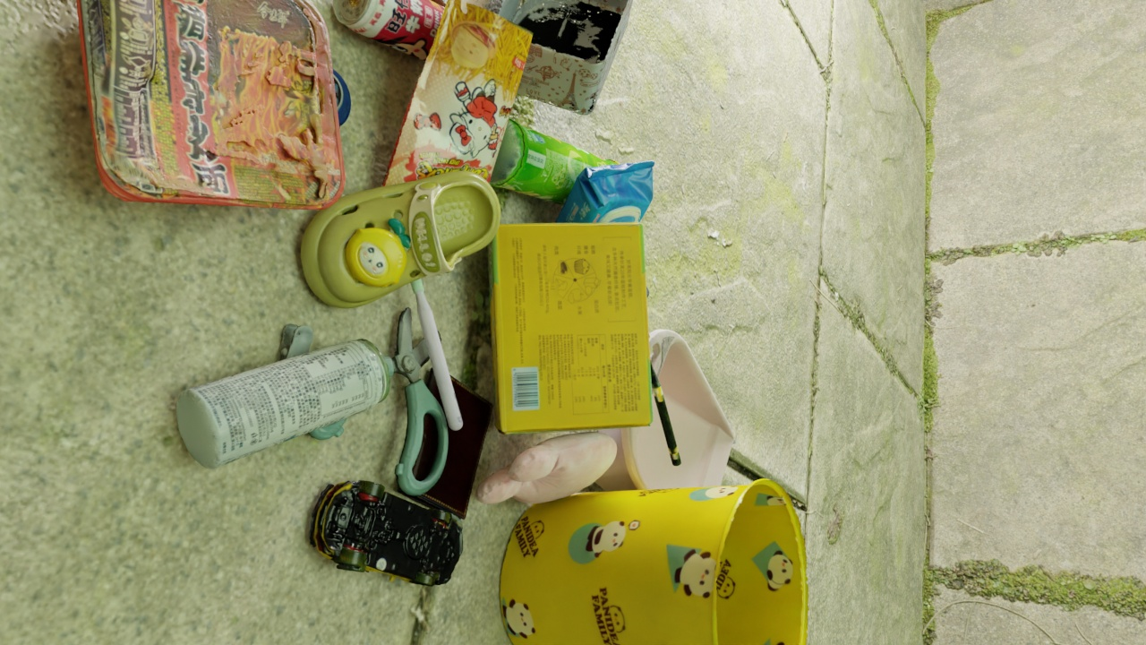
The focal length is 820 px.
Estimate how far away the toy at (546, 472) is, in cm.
83.1
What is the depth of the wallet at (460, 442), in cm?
78.5
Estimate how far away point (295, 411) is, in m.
0.580
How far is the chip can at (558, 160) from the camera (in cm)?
91.5
